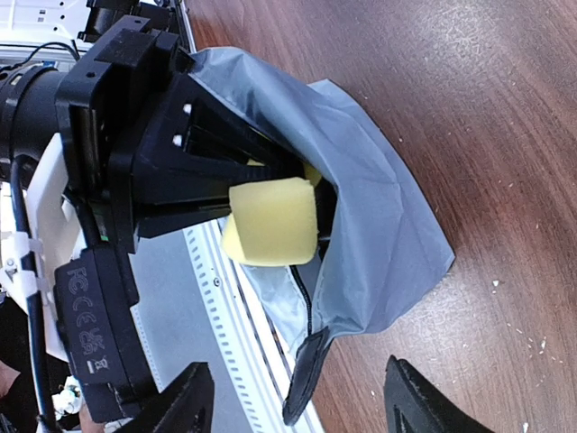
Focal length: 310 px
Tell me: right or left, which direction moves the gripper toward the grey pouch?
Right.
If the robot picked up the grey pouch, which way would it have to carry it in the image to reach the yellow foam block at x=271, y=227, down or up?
Up.
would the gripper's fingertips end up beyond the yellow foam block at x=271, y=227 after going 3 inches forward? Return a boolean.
True
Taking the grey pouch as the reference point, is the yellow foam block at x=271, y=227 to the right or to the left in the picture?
Left.
